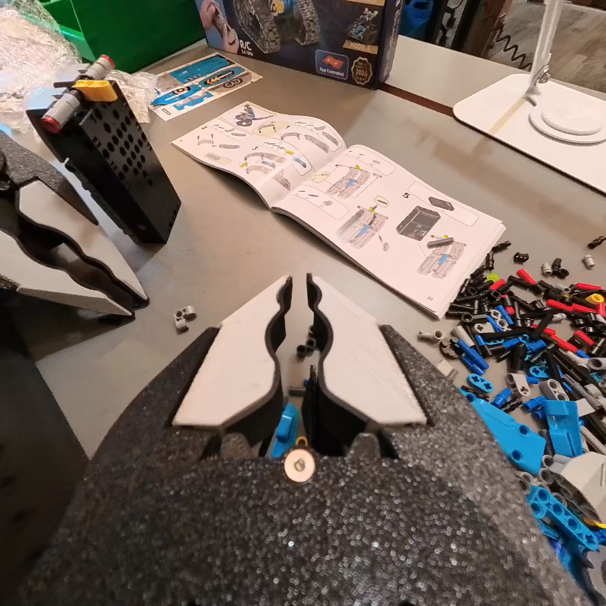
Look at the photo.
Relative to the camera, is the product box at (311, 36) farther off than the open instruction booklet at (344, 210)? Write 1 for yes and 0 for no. 1
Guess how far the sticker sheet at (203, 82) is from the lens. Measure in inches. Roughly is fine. 15 inches, roughly.
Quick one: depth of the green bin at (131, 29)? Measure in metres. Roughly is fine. 0.38 metres, roughly.
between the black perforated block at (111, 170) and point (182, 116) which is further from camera That's point (182, 116).
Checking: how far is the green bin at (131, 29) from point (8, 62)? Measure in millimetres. It comes to 166 millimetres.
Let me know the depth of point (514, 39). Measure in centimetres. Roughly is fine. Point (514, 39) sits about 192 centimetres away.
